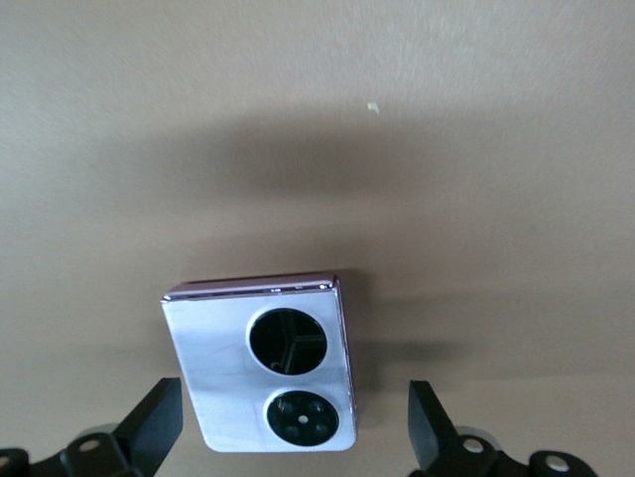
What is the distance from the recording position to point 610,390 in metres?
0.164

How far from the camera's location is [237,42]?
13.2cm

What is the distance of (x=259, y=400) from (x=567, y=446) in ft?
0.470

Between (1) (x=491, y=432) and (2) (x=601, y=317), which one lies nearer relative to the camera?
(2) (x=601, y=317)

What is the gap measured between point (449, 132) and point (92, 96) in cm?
13.3

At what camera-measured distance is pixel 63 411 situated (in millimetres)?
203

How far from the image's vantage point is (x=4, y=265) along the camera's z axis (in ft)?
0.573

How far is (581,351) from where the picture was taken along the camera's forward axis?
159 mm

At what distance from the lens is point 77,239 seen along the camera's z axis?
16.6 centimetres

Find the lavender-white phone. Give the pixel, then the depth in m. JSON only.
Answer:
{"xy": [260, 363], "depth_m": 0.154}

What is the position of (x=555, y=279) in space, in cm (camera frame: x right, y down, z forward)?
(9.2, 1.4, 15.0)

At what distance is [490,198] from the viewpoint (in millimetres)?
142

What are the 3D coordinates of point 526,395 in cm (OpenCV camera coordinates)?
(9.1, 6.7, 16.9)

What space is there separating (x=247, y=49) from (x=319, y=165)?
4.7 centimetres

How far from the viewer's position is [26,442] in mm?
215

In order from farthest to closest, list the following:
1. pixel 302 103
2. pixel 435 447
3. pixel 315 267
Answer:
pixel 315 267
pixel 302 103
pixel 435 447

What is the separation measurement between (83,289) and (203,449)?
0.340 ft

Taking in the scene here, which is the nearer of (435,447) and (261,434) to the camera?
(435,447)
